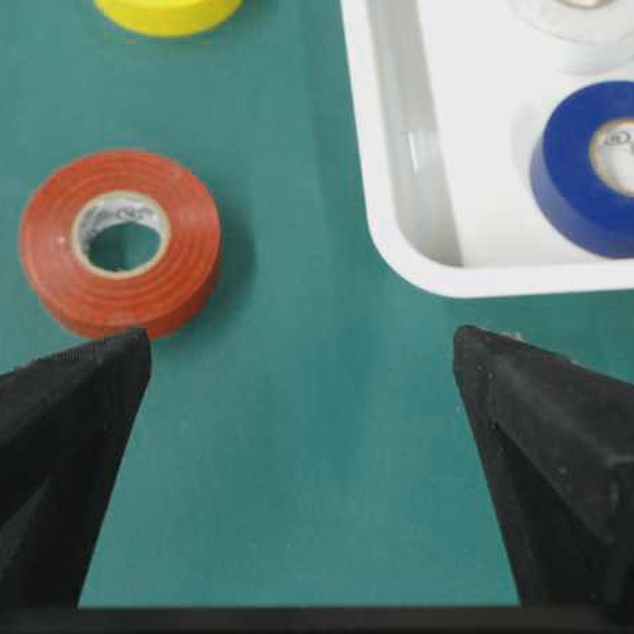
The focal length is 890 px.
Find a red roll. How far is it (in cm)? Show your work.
Pixel: (63, 252)
Edges: (19, 244), (220, 244)
Apparent span = 220 - 19 = 201 px
Physical span ≈ 7.2 cm
Depth = focal length × physical span / apparent span = 890 × 7.2 / 201 = 31.9 cm
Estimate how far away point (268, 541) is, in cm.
30.0
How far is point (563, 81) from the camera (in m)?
0.384
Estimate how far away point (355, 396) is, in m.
0.322
